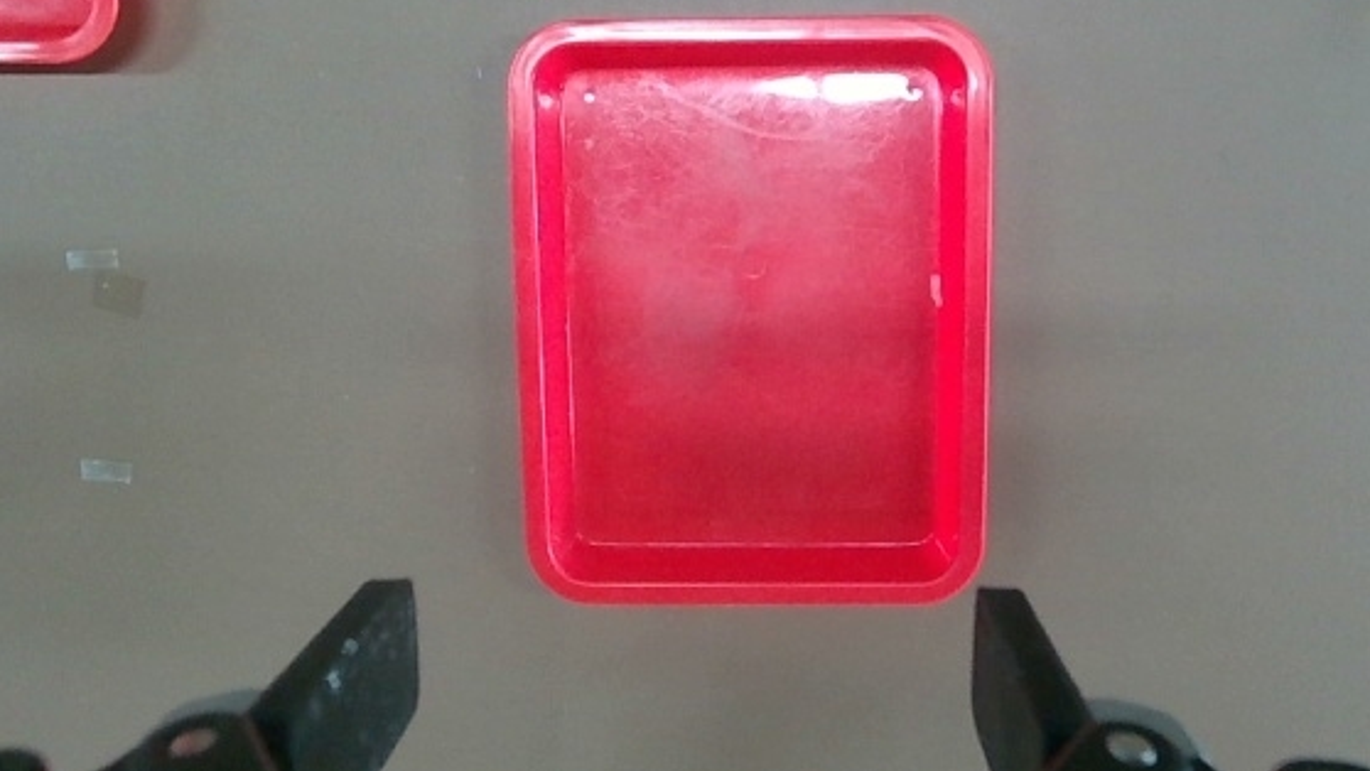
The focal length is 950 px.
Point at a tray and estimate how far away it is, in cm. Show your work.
Pixel: (747, 359)
Opposite edges: (751, 20), (751, 602)
Size in the image = 602 - 20 = 582 px
Real size ≈ 33.4 cm
Depth = focal length · real size / size in the image = 950 · 33.4 / 582 = 54.5 cm
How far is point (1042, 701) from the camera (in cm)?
11.5
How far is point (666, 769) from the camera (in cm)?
59.6
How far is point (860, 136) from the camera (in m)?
0.549
